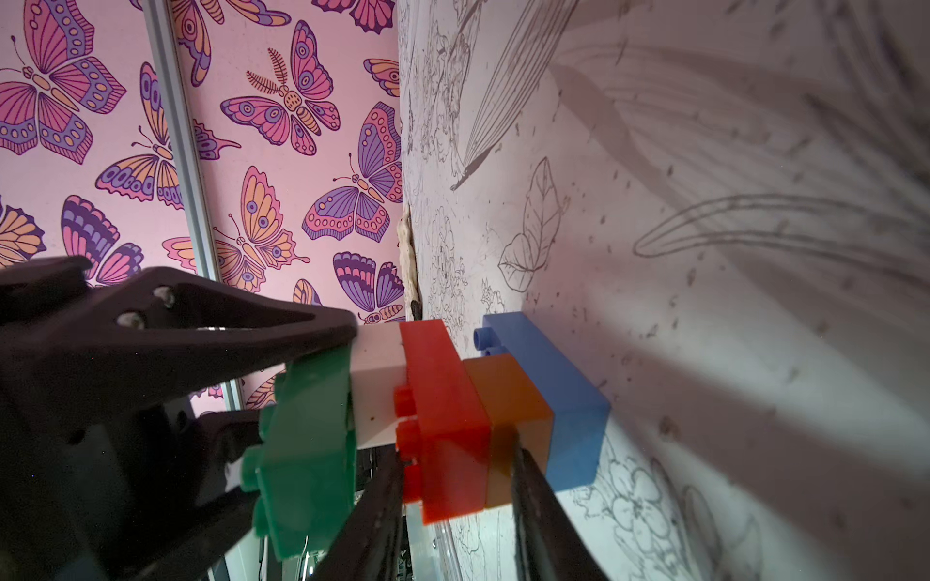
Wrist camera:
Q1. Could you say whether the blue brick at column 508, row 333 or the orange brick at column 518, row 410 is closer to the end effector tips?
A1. orange brick

